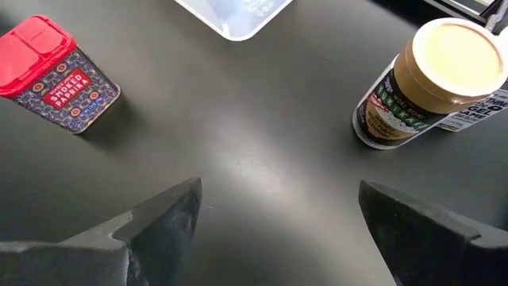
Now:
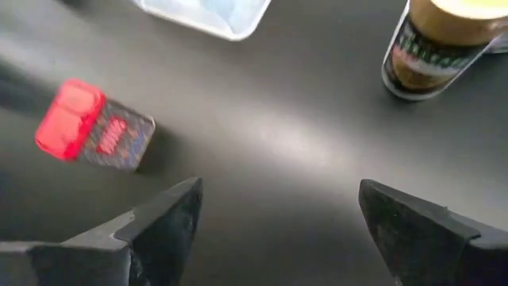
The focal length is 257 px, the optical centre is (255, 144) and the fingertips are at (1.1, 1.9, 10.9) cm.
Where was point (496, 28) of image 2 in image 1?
[457, 103]
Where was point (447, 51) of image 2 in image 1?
[414, 111]
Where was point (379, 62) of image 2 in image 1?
[354, 104]
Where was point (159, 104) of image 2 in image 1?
[131, 76]
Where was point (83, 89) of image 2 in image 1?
[53, 27]
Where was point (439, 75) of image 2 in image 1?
[401, 131]
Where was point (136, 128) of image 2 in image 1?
[98, 89]
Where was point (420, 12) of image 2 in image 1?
[402, 71]
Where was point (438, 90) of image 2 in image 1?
[396, 144]
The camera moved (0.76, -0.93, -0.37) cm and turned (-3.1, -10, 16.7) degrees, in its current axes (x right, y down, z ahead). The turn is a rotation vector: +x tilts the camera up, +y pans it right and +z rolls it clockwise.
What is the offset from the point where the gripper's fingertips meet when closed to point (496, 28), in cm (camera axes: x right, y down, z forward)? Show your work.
In image 1: (457, 103)
Lens distortion: small
Without the rotation = (457, 103) rotated by (3.1, 10, -16.7) degrees = (518, 6)
Shift in x = 518 - 496 = 22 px
Pixels from centre = 518 - 255 = 263 px
Depth = (focal length * move right - pixels from centre * move ahead) / shift = (257 * 0.76 - 263 * (-0.37)) / 22 = (195.32 - (-97.31)) / 22 = 292.63 / 22 = 13.3 cm
Right of the camera: about 12.6 cm
Down from the camera: about -6.1 cm
Offset = (right, down, depth) - fingertips = (12.6, -6.1, 13.3) - (1.1, 1.9, 10.9) = (11.5, -8.0, 2.4) cm
Would closing now pinch that exact spot? no
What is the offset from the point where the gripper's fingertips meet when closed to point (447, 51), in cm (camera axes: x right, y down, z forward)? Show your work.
In image 1: (414, 111)
Lens distortion: small
Without the rotation = (414, 111) rotated by (3.1, 10, -16.7) degrees = (465, 33)
Shift in x = 465 - 447 = 18 px
Pixels from centre = 465 - 255 = 210 px
Depth = (focal length * move right - pixels from centre * move ahead) / shift = (257 * 0.76 - 210 * (-0.37)) / 18 = (195.32 - (-77.7)) / 18 = 273.02 / 18 = 15.2 cm
Right of the camera: about 11.5 cm
Down from the camera: about -5.6 cm
Offset = (right, down, depth) - fingertips = (11.5, -5.6, 15.2) - (1.1, 1.9, 10.9) = (10.4, -7.5, 4.3) cm
Would closing now pinch that exact spot? no
